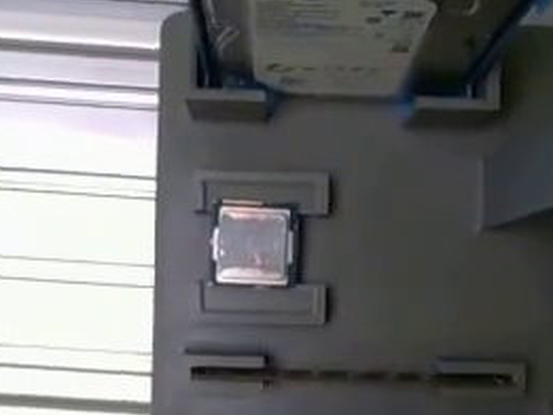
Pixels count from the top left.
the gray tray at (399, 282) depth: 36.6cm
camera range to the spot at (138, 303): 37.2cm
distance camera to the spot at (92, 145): 38.0cm
